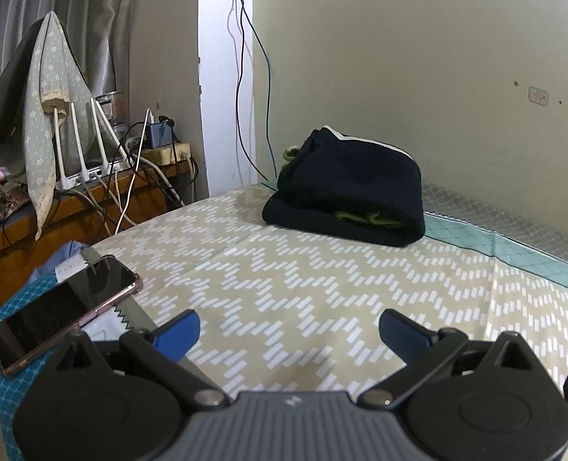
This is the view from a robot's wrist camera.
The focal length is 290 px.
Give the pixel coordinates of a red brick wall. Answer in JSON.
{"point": null}
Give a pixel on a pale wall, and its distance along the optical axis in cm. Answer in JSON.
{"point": [439, 59], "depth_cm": 33.5}
